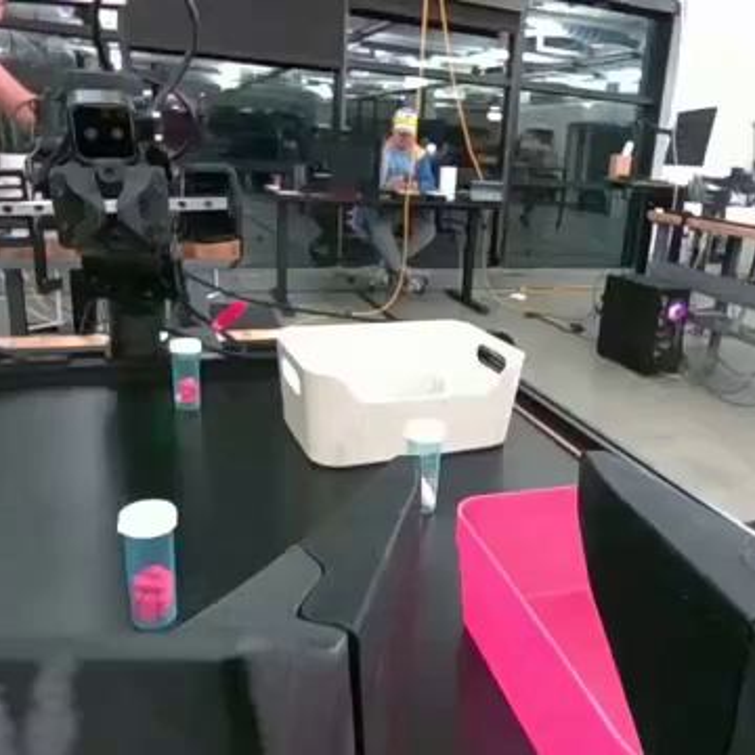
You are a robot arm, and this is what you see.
Operator: If the white cap at column 147, row 516 were dragged vertically to the bottom of the photo, would the bottom-left quarter contain it?
Robot: yes
Operator: To slip past the bright red plastic bin at column 529, row 609 without contact, should the gripper travel along the right or left part of the frame?
Robot: left
